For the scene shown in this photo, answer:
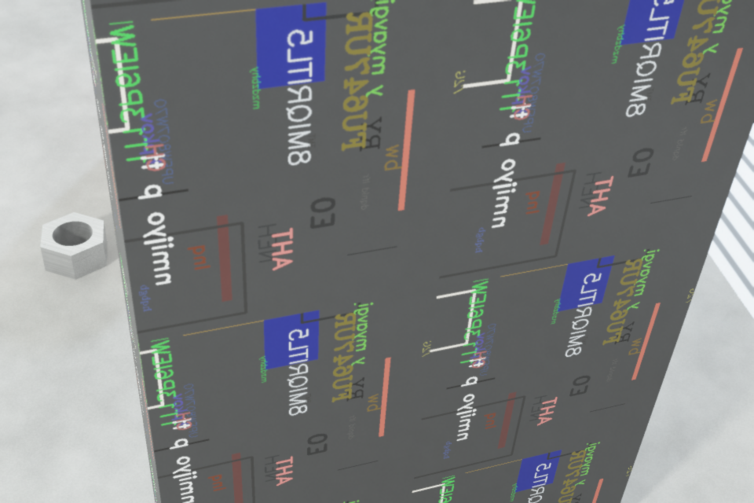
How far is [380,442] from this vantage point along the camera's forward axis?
34.3 centimetres

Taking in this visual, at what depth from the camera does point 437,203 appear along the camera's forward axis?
28.1 cm

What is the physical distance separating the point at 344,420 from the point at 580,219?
0.10m

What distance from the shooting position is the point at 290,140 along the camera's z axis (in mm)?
251

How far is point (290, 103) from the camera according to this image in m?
0.24

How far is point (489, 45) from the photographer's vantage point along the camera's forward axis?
0.25m

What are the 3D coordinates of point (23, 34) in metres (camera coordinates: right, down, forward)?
(-0.256, -0.157, 0.731)

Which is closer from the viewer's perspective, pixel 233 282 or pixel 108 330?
pixel 233 282

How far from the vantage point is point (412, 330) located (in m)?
0.31

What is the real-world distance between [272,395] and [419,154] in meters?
0.09

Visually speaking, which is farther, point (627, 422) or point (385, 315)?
point (627, 422)

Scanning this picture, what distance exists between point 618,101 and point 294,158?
0.09 meters

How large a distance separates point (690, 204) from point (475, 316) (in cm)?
7.6

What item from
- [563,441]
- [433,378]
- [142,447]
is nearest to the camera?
[433,378]

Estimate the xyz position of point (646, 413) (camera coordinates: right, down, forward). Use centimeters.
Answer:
(10.3, 6.2, 38.4)

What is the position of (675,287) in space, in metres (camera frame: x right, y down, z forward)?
(0.101, 0.012, 0.340)

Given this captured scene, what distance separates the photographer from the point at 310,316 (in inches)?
11.55

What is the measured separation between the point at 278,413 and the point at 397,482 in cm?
6.7

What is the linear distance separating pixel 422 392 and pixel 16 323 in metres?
0.27

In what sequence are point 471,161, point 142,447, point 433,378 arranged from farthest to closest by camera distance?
point 142,447 > point 433,378 > point 471,161

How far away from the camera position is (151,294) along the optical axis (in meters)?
0.27

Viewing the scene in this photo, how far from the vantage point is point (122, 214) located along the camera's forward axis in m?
0.25
